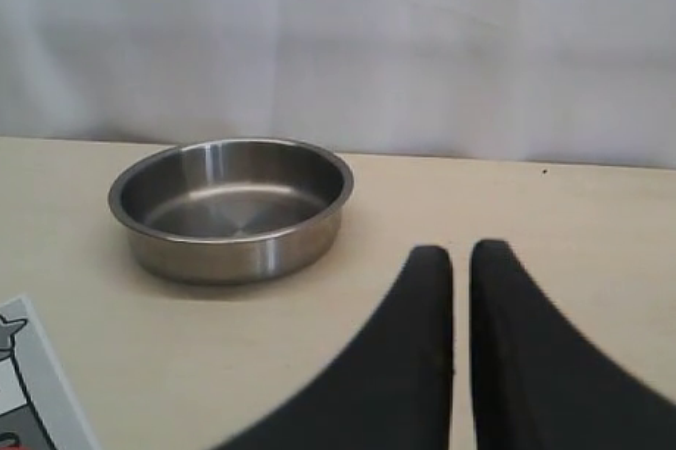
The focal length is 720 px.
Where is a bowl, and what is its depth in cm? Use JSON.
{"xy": [229, 211], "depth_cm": 60.5}
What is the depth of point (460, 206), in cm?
63.5
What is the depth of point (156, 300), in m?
0.493
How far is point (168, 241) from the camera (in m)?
0.483
